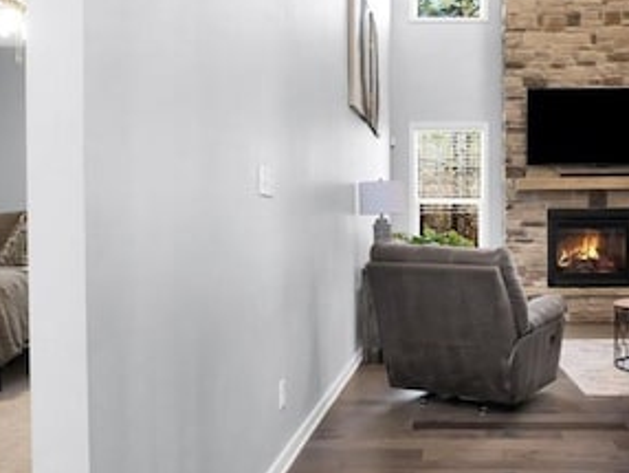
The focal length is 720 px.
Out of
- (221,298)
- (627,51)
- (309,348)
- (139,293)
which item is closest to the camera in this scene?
(139,293)

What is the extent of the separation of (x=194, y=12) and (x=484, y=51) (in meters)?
6.06

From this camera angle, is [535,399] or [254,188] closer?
[254,188]

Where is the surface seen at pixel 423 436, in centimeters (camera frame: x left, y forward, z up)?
(-53, 341, -96)

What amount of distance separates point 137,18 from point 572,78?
6.33 metres

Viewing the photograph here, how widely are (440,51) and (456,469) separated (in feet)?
18.6

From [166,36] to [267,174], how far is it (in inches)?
37.9

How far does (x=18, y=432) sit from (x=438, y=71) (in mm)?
5458

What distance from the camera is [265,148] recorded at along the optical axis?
2808mm

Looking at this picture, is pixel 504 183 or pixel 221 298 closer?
pixel 221 298

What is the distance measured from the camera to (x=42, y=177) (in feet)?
5.06

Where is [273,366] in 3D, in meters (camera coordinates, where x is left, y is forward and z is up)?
(0.14, 2.94, -0.51)

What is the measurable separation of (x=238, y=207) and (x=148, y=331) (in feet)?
2.50

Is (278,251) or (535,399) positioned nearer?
(278,251)

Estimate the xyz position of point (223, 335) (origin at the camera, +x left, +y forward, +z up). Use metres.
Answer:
(0.27, 2.35, -0.31)

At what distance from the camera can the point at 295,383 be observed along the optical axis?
10.9 feet

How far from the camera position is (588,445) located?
312 cm

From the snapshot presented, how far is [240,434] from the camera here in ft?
8.18

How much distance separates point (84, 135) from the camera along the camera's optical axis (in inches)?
60.2

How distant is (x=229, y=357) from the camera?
7.90 feet

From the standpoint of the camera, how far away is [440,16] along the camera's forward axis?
7766mm

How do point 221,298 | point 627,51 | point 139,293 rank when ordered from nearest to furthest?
1. point 139,293
2. point 221,298
3. point 627,51

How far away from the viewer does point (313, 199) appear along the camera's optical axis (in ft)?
12.3
